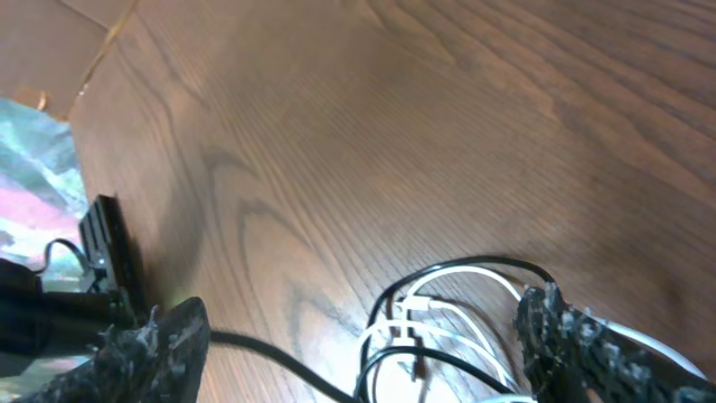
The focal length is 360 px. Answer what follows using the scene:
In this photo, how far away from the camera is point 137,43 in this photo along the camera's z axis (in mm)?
635

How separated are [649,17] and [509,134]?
0.097 metres

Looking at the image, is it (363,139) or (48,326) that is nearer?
(363,139)

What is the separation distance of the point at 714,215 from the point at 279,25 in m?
0.404

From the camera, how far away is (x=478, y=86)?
0.254 m

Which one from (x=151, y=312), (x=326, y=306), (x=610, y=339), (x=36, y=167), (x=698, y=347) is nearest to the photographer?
(x=610, y=339)

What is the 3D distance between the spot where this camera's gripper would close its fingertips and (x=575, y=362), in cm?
5.0

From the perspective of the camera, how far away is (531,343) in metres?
0.089

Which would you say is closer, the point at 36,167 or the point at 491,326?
the point at 491,326

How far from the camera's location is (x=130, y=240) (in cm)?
46.6

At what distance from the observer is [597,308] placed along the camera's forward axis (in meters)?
0.185

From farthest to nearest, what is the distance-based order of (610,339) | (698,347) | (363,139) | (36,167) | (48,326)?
(36,167) → (48,326) → (363,139) → (698,347) → (610,339)

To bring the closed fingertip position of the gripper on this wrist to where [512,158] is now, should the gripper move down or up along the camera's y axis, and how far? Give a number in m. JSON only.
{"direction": "up", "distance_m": 0.061}

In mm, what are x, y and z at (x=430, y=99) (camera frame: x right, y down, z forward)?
(57, -76, 273)

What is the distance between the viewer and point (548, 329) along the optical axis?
0.081 metres

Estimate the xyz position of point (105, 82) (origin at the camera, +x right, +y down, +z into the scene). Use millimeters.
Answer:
(-464, -219, 670)

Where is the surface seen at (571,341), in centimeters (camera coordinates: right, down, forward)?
(4.4, 2.9, 7.3)

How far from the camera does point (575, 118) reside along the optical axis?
214 mm

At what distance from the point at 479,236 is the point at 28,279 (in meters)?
0.398

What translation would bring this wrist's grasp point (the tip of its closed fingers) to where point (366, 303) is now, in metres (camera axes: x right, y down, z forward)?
(0.008, 0.039, 0.163)

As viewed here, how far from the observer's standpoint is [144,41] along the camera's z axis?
61.6 cm

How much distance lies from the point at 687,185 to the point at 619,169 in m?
0.029

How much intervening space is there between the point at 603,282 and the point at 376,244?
139 millimetres

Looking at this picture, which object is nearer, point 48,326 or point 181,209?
point 48,326

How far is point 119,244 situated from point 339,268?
340 mm

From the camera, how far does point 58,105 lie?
742mm

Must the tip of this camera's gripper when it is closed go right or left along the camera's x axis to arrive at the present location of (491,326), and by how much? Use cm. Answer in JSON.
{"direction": "right", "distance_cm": 8.0}
